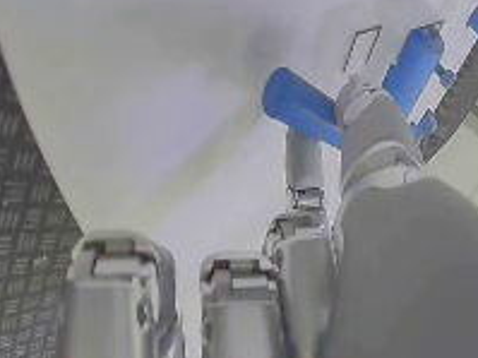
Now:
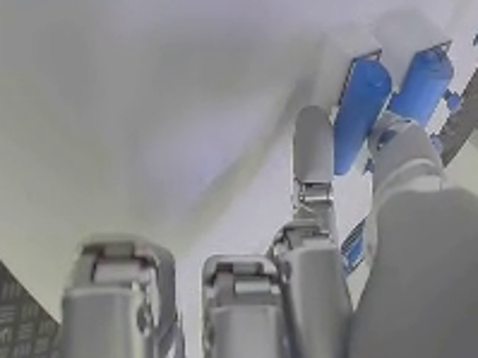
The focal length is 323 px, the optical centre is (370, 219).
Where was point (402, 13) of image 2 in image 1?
out of view
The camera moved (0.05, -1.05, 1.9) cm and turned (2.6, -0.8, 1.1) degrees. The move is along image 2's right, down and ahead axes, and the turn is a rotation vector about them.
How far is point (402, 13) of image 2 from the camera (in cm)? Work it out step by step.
Same point in image 1: out of view, so can't triangulate
Depth ≈ 13.4 cm
